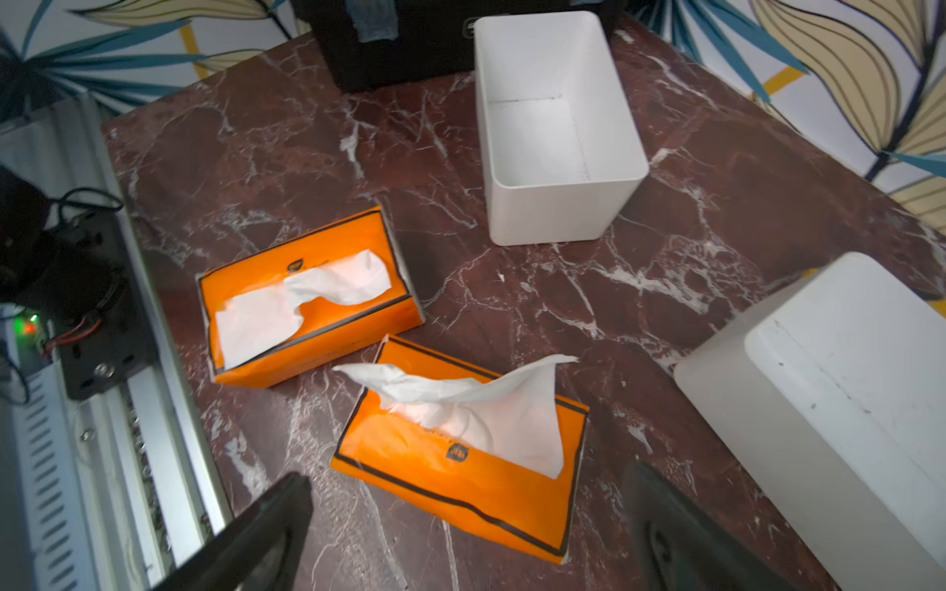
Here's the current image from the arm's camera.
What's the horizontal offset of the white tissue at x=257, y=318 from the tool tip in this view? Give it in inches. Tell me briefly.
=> 6 in left.
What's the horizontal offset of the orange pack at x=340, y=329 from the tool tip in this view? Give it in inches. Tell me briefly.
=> 4 in left.
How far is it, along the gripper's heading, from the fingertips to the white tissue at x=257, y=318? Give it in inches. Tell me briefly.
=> 6 in in the pointing direction.
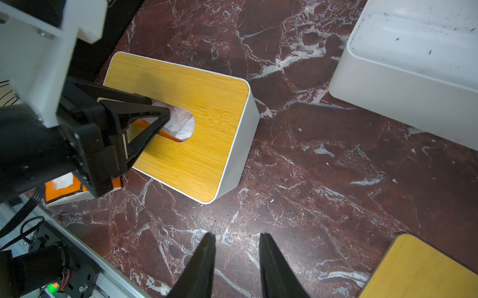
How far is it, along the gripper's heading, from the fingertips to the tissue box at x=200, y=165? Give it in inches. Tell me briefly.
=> 4 in in the pointing direction.
